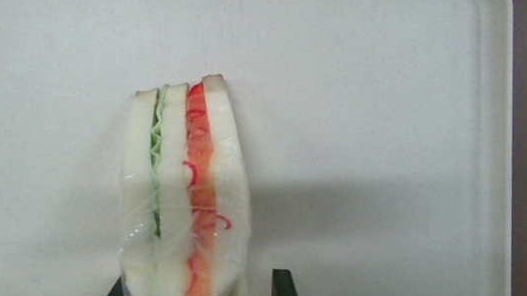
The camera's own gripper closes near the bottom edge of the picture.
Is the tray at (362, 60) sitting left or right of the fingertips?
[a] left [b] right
b
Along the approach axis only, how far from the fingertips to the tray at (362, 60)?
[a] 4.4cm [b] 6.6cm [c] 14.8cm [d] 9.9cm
b
